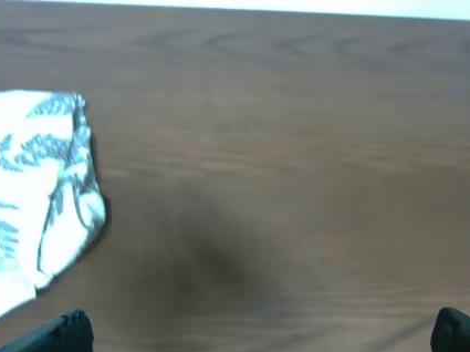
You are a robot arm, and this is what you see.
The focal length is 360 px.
Looking down the gripper's axis, how far ahead of the tips is the thin fabric at column 3, row 211? Round it.
~19 centimeters
teleop check: sideways distance from claw to the thin fabric at column 3, row 211? Round it.
left 21 centimeters
